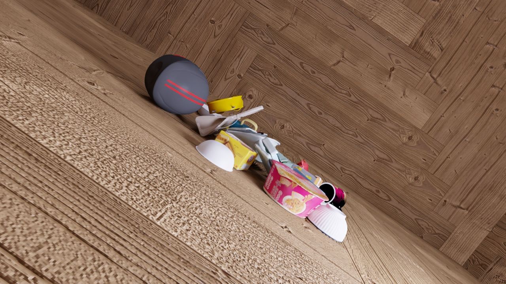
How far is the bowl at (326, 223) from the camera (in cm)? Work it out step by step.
Endpoints: (312, 210), (345, 236)
Physical size ≈ 11.2 cm
Size in the image = √((345 − 312)² + (236 − 210)²) = 42 px
Focal length ≈ 360 px
Depth = focal length × physical size / size in the image = 360 × 11.2 / 42 = 96.0 cm
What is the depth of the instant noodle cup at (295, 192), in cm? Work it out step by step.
Endpoints: (272, 162), (327, 200)
Physical size ≈ 17.7 cm
Size in the image = √((327 − 272)² + (200 − 162)²) = 67 px
Depth = focal length × physical size / size in the image = 360 × 17.7 / 67 = 95.1 cm
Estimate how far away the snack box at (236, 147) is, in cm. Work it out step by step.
Endpoints: (216, 136), (252, 163)
Physical size ≈ 12.6 cm
Size in the image = √((252 − 216)² + (163 − 136)²) = 45 px
Depth = focal length × physical size / size in the image = 360 × 12.6 / 45 = 100.8 cm
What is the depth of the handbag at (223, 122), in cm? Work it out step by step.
Endpoints: (195, 120), (263, 109)
Physical size ≈ 21.9 cm
Size in the image = √((263 − 195)² + (120 − 109)²) = 69 px
Depth = focal length × physical size / size in the image = 360 × 21.9 / 69 = 114.3 cm
